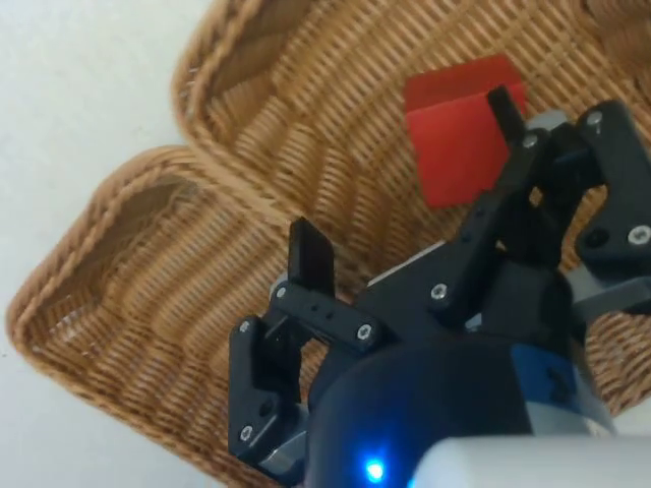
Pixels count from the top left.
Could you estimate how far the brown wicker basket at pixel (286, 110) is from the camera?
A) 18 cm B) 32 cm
B
